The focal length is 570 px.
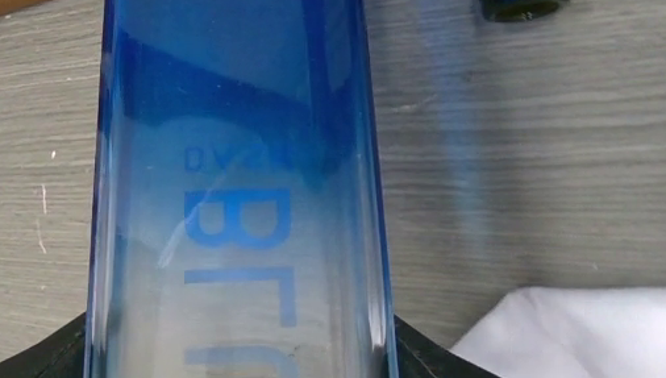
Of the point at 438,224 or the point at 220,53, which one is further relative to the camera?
the point at 438,224

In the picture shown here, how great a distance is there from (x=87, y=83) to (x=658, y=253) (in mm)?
264

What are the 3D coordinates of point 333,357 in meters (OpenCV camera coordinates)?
(0.000, 0.029, 0.098)

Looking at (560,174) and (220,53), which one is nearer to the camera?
(220,53)

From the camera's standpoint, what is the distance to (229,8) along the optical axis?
0.391 feet

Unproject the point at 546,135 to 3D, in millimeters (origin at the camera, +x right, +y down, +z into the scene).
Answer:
(75, -18, 218)

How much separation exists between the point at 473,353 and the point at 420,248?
44 mm

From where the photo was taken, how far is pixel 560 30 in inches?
8.69

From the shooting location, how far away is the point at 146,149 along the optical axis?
0.354 ft

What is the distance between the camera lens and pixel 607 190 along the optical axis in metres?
0.21

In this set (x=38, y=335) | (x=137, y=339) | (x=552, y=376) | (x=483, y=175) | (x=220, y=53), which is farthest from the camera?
(x=38, y=335)

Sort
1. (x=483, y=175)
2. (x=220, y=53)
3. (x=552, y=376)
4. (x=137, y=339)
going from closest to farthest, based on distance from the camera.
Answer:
1. (x=137, y=339)
2. (x=220, y=53)
3. (x=552, y=376)
4. (x=483, y=175)

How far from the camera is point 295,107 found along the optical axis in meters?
0.11

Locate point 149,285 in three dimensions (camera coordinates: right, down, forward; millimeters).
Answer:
(-33, 17, 99)

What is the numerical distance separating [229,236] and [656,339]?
15.8 cm

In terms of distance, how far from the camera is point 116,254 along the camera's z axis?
10.1 cm

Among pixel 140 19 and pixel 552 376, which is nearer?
pixel 140 19

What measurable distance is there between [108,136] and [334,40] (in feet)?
0.16

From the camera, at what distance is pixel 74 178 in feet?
0.95

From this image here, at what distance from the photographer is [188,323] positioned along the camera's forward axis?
0.318ft

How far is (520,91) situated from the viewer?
0.22 metres

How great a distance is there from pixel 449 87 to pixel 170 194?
0.496 feet

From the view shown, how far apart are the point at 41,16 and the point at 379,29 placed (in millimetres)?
194
